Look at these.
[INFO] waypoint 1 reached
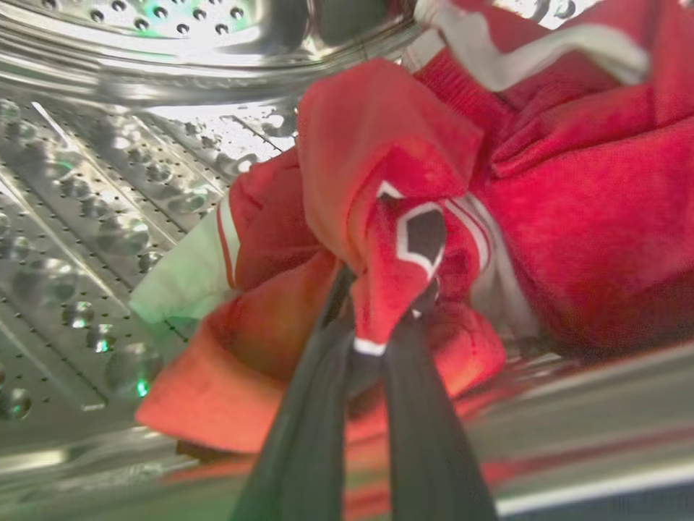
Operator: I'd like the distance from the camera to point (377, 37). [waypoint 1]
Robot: ~284 millimetres
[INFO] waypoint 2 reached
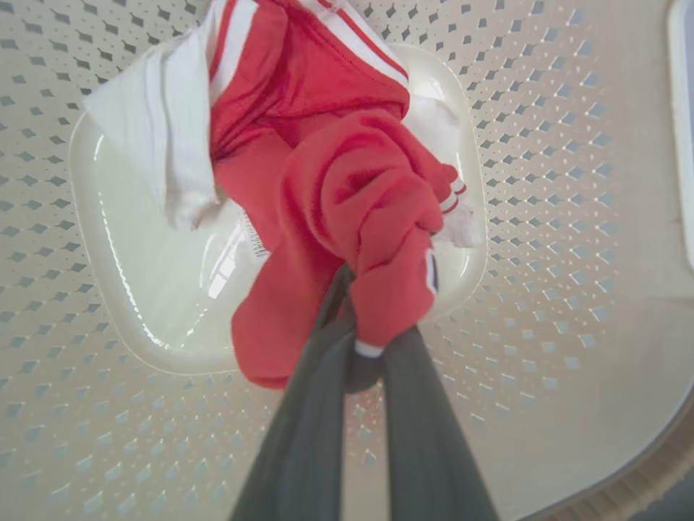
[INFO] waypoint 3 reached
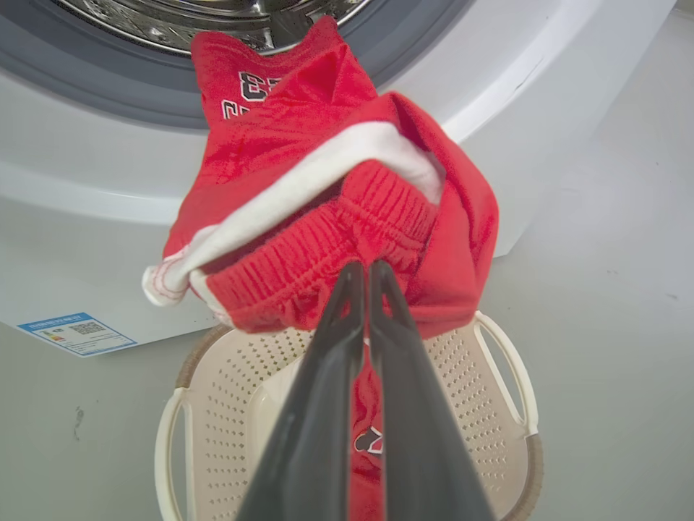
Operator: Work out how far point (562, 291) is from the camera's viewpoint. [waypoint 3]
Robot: ~521 millimetres
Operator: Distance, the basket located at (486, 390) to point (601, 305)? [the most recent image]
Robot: ~287 millimetres
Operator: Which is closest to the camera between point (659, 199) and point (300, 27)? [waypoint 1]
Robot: point (659, 199)
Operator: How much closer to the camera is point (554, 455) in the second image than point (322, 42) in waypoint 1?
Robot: 149 millimetres
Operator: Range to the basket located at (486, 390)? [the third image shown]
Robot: ~359 millimetres
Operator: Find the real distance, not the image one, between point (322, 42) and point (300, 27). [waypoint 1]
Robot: ~20 millimetres
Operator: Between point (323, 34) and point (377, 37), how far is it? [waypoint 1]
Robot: ~43 millimetres
